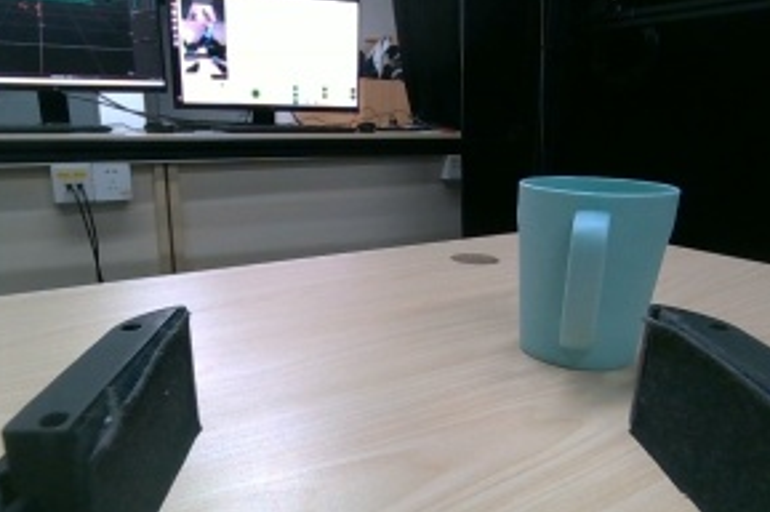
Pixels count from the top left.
### Width of the mug please. Report lengths in centimetres.
I'd put it at 7.1 centimeters.

### Find the distance between the mug and the camera. Report lengths in centimetres.
Depth: 27.8 centimeters.

